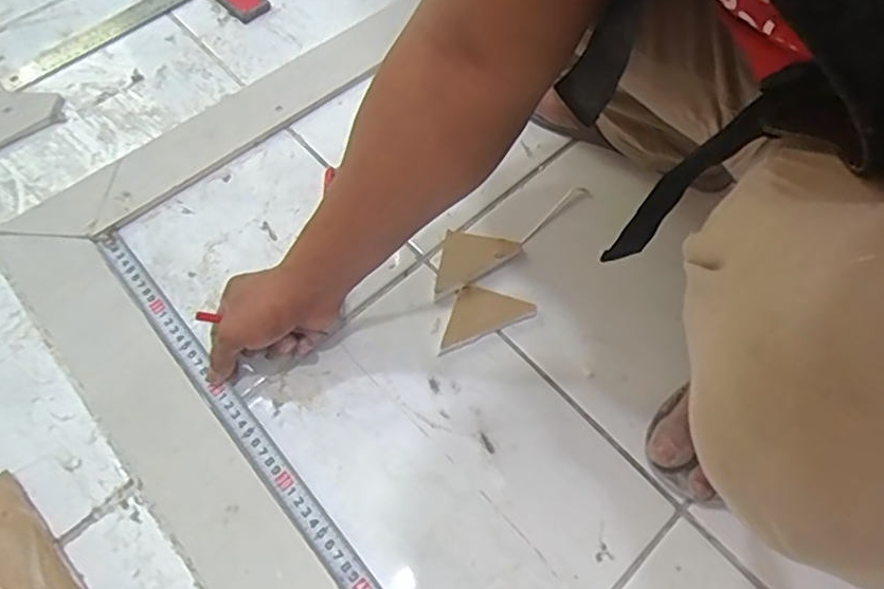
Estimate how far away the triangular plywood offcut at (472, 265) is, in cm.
61.7
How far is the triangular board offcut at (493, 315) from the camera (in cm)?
58.7
